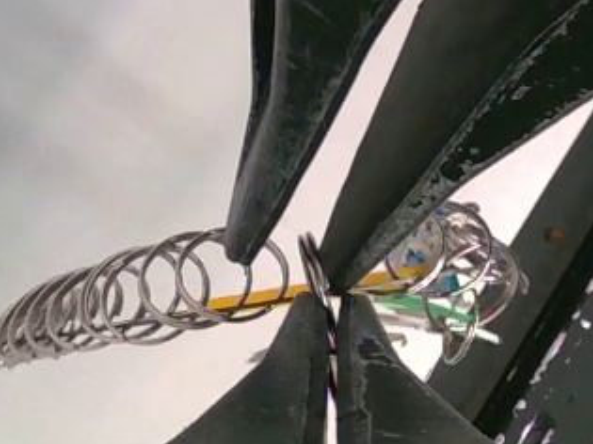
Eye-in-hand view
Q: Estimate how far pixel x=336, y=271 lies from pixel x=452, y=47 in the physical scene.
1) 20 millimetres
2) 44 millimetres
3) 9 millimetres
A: 2
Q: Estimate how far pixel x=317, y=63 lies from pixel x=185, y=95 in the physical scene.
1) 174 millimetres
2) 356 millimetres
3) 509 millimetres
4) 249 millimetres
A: 4
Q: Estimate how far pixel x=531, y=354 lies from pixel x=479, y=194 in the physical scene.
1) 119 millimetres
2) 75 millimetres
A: 2
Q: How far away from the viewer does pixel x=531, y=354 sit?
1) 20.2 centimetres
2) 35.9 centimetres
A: 2
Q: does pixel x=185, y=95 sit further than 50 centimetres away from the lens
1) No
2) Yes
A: 1
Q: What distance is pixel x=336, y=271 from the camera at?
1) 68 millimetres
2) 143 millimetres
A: 2
